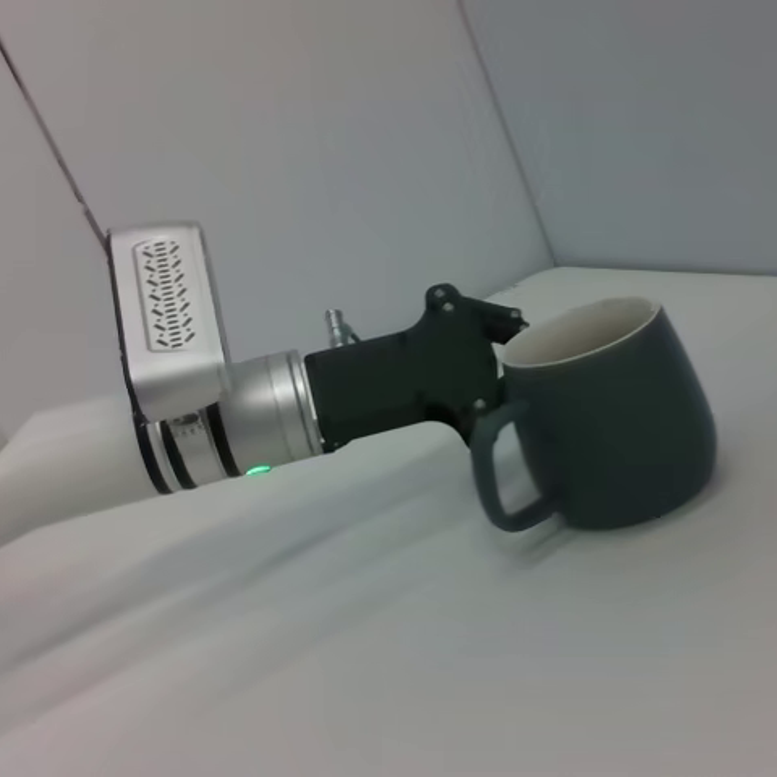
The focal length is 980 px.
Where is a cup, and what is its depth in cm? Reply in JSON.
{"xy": [607, 408], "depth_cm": 43.3}
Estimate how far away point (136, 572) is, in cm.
61.7
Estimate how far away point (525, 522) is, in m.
0.455
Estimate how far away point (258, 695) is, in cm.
43.4
